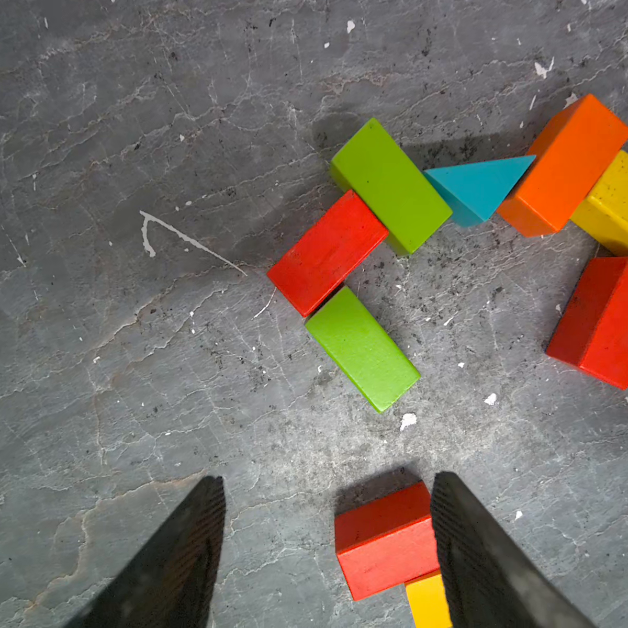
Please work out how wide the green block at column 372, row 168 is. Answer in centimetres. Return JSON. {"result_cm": 3.0}
